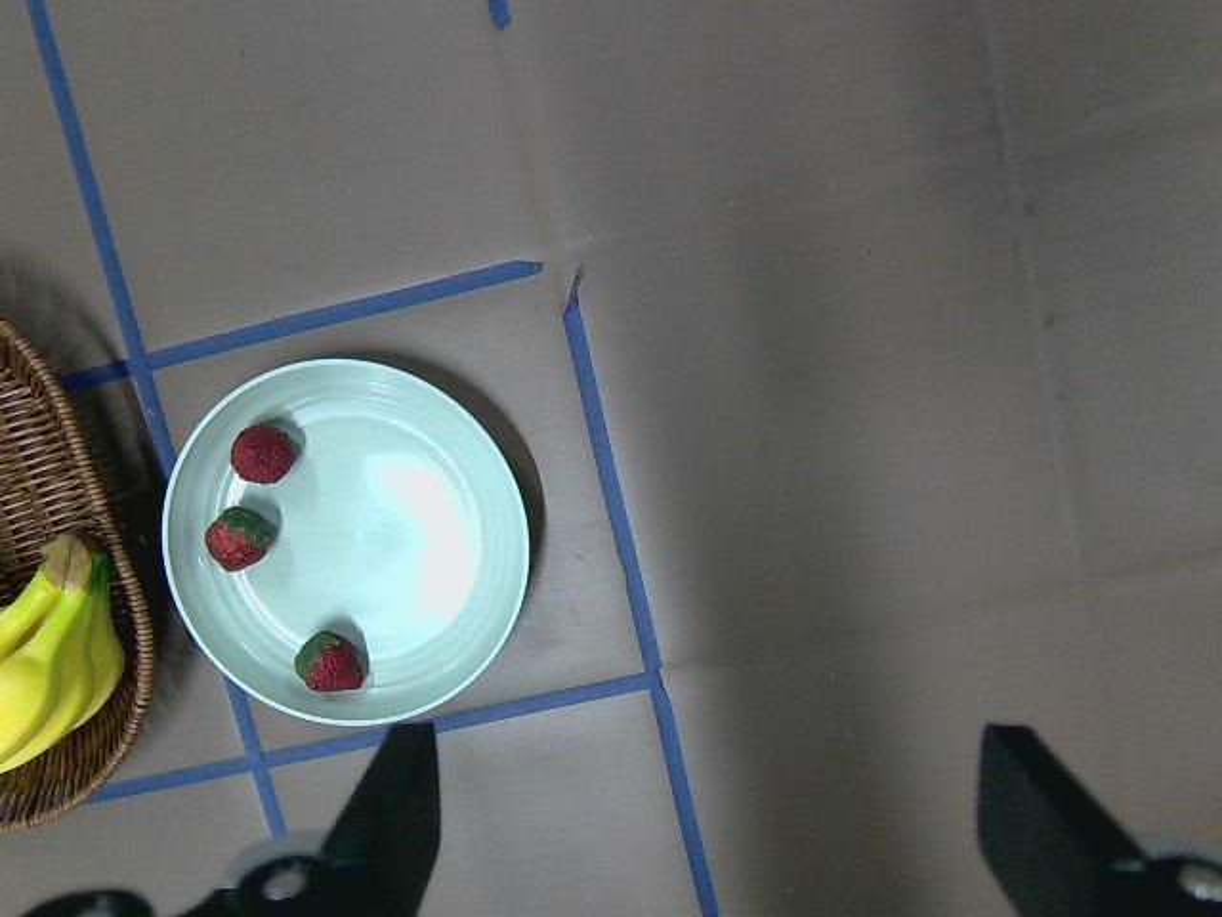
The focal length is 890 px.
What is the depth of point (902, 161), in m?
0.453
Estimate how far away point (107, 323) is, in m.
0.474
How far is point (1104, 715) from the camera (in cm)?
48.9
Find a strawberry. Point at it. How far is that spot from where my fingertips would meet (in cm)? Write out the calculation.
Where the fingertips would meet: at (691, 675), depth ≈ 15.9 cm
Strawberry: at (329, 663), depth ≈ 47.4 cm
Forward = object depth − fingertip depth = 47.4 − 15.9 = 31.5 cm
Right of the fingertips ≈ -17.0 cm
Down from the fingertips ≈ 7.0 cm
Distance = √(forward² + right² + down²) = √(31.5² + (-17.0)² + 7.0²) = 36.5 cm
